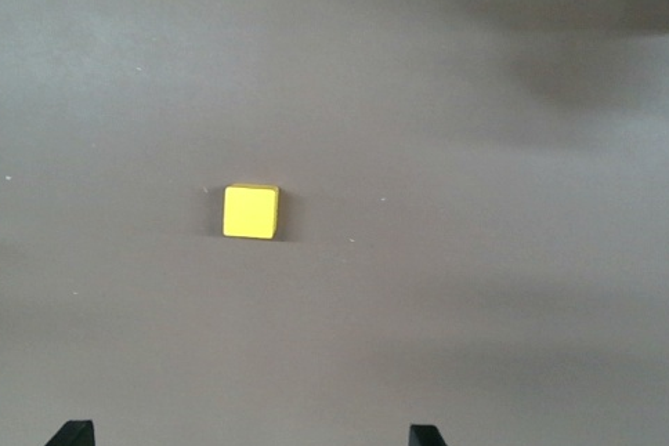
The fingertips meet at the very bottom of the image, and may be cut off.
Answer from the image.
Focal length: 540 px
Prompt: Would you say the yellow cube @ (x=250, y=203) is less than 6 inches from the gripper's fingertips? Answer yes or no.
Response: no

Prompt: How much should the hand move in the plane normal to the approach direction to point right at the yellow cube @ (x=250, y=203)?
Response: 1.1 inches to the left, 2.2 inches up

